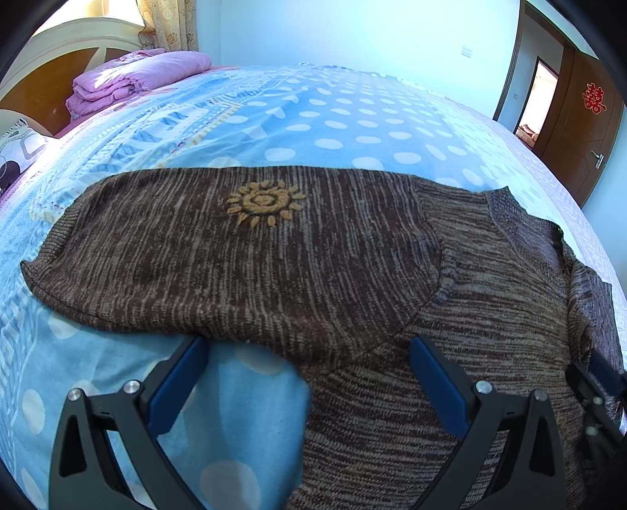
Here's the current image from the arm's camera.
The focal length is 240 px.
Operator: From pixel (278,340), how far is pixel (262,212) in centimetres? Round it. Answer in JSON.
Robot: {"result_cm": 9}
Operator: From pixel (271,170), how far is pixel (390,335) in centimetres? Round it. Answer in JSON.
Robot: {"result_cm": 15}
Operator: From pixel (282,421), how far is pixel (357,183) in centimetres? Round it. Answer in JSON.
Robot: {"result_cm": 17}
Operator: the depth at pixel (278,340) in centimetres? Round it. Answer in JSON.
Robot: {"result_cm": 9}
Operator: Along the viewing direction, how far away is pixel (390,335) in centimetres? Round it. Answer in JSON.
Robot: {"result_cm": 10}
